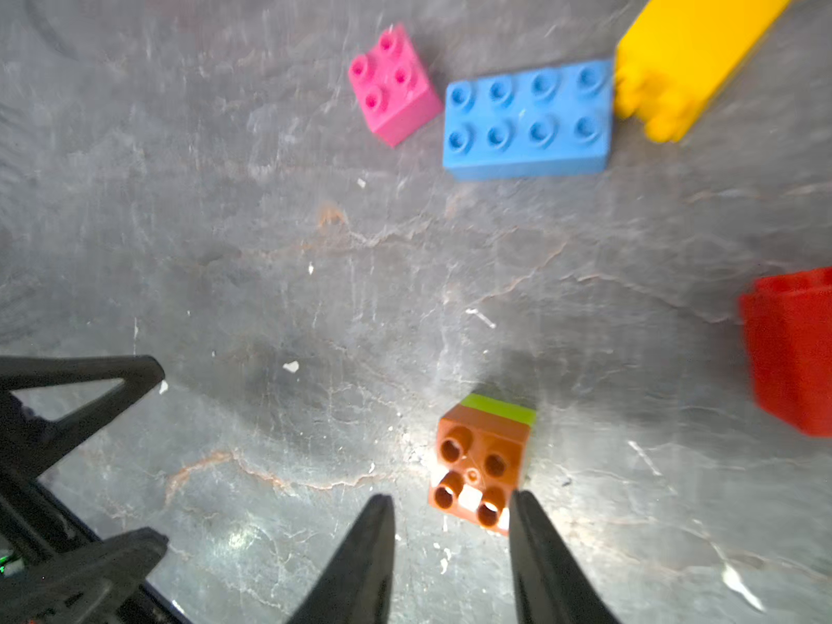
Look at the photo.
Query: Is the tool center point of the end effector to the right of the long blue brick at (529, 122)? True or false?
Result: false
Query: If you compare how far the orange lego brick at (483, 436) and the pink brick at (400, 102) are from the gripper's fingertips, which one is farther?
Result: the pink brick
Query: To drag the long blue brick at (529, 122) across to the orange lego brick at (483, 436), does it go up or down in the image?
Result: down
